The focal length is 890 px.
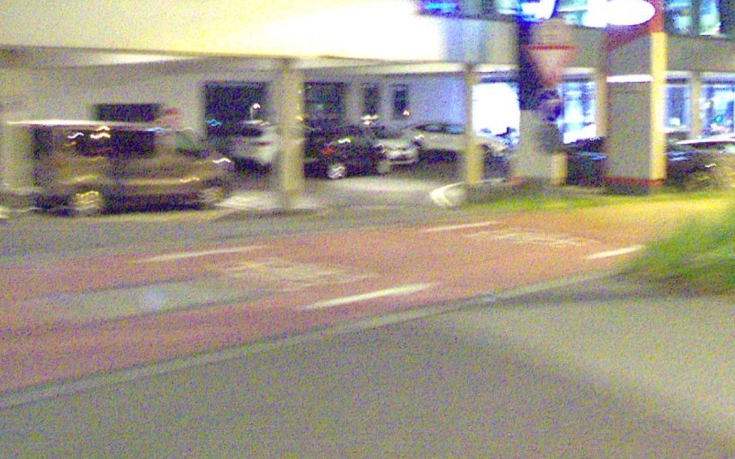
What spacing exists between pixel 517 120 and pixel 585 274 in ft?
42.4

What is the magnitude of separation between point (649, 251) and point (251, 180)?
18875 millimetres

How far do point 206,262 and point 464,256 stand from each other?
2650mm

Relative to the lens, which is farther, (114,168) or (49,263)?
(114,168)

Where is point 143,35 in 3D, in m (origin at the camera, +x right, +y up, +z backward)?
(-3.81, 3.16, -14.66)

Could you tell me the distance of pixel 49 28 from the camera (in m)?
13.4

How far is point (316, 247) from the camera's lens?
373 inches

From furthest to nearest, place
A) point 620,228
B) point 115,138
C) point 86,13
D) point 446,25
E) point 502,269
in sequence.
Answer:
1. point 446,25
2. point 115,138
3. point 86,13
4. point 620,228
5. point 502,269

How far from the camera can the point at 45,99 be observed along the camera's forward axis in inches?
1000

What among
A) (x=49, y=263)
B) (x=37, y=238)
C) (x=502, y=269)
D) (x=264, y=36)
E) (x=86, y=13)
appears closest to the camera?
(x=49, y=263)

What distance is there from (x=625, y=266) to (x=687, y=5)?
117 feet

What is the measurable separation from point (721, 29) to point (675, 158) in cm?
1141

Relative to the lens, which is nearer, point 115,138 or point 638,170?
point 115,138

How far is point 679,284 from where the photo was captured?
8.60 metres

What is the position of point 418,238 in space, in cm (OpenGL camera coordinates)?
(55, -9, -1043)

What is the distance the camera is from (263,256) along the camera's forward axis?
864 centimetres

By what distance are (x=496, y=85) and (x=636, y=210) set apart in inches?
1230

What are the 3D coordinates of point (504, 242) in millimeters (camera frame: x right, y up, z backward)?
(1507, -118, -10532)

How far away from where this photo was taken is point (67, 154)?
1732 centimetres

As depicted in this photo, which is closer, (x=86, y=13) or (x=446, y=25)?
(x=86, y=13)

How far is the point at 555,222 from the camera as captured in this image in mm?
12652

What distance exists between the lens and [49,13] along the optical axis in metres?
13.3

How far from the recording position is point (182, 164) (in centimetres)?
1964
